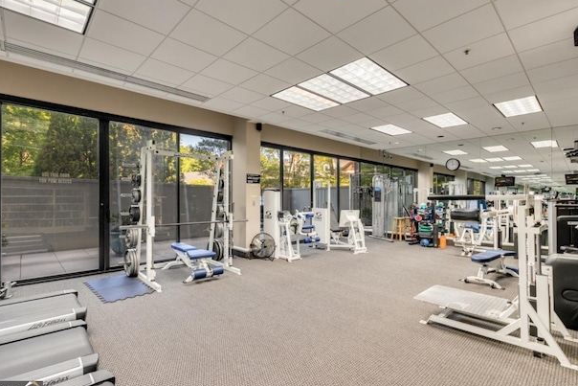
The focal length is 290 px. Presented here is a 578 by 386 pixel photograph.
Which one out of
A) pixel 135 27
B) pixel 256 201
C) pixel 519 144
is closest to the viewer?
pixel 135 27

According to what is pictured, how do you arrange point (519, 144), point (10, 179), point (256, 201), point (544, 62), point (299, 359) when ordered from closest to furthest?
point (299, 359) → point (544, 62) → point (10, 179) → point (256, 201) → point (519, 144)

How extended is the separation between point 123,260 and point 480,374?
5.31 metres

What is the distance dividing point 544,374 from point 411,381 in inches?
41.8

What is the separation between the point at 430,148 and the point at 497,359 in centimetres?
800

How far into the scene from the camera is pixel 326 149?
887 cm

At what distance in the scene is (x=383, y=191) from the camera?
9.30m

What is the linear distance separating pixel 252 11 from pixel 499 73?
332cm

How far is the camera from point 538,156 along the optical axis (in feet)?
30.1

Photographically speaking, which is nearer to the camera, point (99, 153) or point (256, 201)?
point (99, 153)

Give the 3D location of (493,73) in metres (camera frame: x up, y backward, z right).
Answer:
(1.57, -3.86, 2.69)

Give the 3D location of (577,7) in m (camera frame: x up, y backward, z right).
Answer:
(1.59, -2.53, 2.48)

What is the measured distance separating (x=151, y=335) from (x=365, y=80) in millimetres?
4148

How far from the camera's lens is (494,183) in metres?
8.33

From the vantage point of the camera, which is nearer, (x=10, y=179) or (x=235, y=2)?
(x=235, y=2)

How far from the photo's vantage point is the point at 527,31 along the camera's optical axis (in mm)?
2897

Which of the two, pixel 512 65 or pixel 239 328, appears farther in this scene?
pixel 512 65

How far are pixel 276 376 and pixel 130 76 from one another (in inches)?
165

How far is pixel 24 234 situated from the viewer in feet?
14.3

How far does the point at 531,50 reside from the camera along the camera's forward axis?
3270 mm

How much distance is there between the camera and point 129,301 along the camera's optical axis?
12.2 feet

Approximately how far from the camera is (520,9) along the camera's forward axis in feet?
8.47

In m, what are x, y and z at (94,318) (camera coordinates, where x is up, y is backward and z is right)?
(-1.37, -3.16, -2.13)
